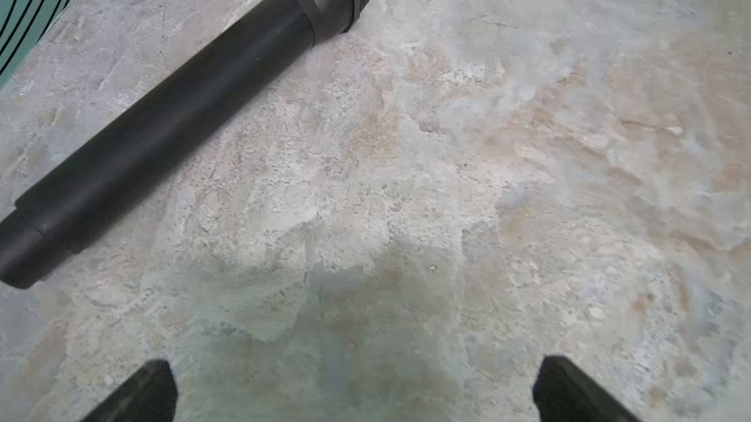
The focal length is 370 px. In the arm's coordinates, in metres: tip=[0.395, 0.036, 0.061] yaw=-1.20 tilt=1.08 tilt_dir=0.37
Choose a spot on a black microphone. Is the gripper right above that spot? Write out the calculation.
Black microphone: pixel (93, 188)
Where the gripper would land: (354, 395)
Gap right in the image ≈ -0.111 m
Gap up in the image ≈ 0.070 m
Image right, in the arm's axes = (cos(yaw), sin(yaw)) = (cos(-1.20), sin(-1.20)) = (0.362, -0.932)
Image up, in the arm's axes = (-sin(yaw), cos(yaw)) = (0.932, 0.362)
Move = gap right * image right + gap up * image up = -0.111 * (0.362, -0.932) + 0.070 * (0.932, 0.362) = (0.025, 0.129) m
New position = tip + move = (0.395, 0.036) + (0.025, 0.129) = (0.420, 0.165) m
Distance to move = sqrt(0.025^2 + 0.129^2) = 0.131 m
Lined up (within 0.02 m)? 0.131 >= 0.02, so no
